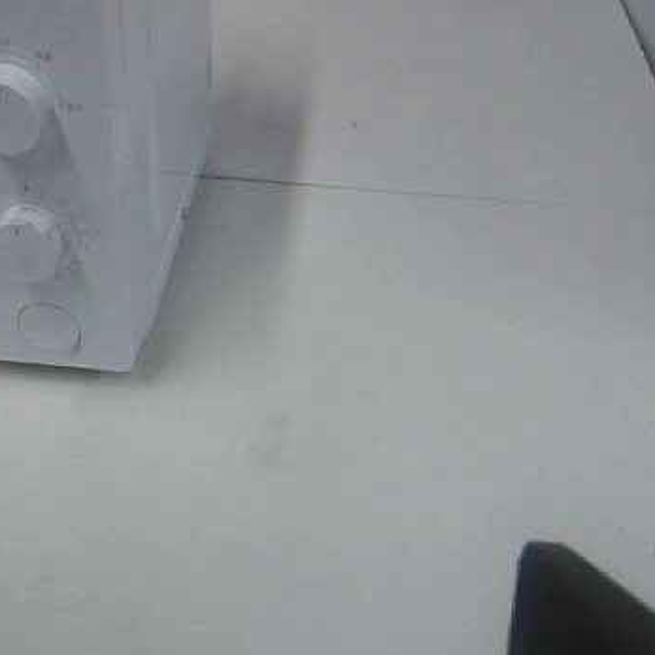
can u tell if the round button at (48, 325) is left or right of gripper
left
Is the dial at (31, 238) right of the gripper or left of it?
left
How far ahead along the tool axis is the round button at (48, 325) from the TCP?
39.9 centimetres
